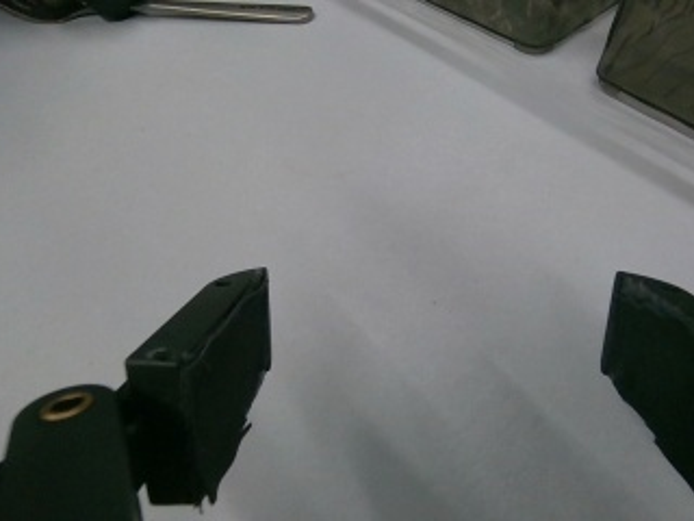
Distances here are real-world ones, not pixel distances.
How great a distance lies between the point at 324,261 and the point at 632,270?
9.6 cm

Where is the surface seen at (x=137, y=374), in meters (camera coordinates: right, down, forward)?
(-0.027, 0.015, 0.064)

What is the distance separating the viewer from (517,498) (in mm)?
105

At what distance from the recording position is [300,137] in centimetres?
19.0

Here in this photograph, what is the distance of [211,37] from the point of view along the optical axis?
0.799ft

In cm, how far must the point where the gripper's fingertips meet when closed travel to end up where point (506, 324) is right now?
3.5

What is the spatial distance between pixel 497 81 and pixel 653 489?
160 mm

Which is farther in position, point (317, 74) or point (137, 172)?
point (317, 74)

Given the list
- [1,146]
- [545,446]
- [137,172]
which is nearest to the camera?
[545,446]

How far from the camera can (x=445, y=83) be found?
200 millimetres

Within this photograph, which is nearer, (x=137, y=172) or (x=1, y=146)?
(x=137, y=172)

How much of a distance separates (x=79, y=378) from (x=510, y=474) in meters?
0.119

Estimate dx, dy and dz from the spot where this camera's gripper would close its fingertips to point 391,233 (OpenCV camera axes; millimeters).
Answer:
(-4, -16, 45)

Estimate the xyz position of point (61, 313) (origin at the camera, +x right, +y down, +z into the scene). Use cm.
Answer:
(-8.8, 1.7, 15.5)

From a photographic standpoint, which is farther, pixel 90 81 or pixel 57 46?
pixel 57 46

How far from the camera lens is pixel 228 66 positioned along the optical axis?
227mm

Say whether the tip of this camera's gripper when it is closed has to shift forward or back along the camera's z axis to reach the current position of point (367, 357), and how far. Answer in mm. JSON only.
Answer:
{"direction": "forward", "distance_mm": 21}

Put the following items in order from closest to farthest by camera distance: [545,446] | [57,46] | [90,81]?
[545,446] < [90,81] < [57,46]

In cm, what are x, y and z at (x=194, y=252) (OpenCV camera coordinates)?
(-5.0, -0.3, 16.2)

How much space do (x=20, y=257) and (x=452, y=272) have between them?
147mm

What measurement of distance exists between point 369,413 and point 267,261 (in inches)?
2.38

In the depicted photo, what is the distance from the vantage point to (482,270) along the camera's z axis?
0.469 feet

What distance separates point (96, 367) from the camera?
0.463 ft

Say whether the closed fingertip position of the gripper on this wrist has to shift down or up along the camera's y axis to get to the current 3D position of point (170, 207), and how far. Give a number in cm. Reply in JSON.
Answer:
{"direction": "up", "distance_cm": 2.6}

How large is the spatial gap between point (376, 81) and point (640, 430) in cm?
16.5

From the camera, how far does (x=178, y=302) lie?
0.495 ft

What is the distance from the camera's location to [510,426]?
115 millimetres
